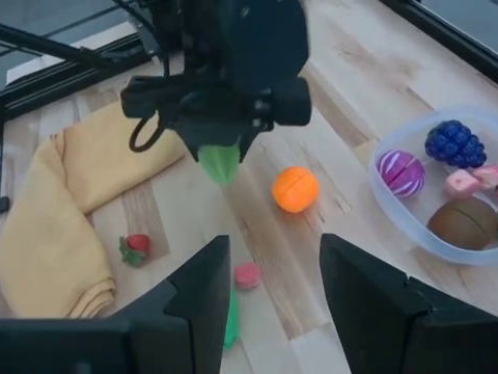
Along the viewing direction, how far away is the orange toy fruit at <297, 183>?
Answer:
38 cm
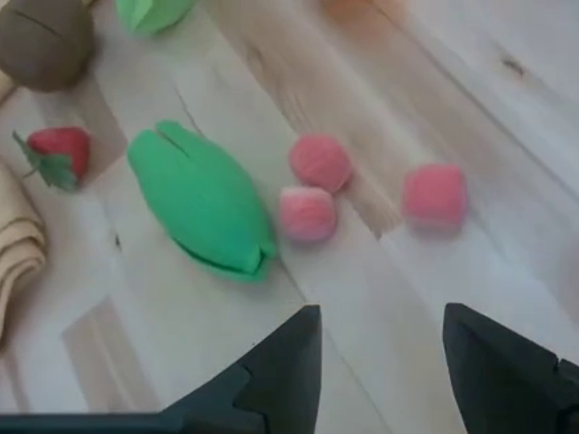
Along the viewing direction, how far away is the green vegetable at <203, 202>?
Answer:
20 cm
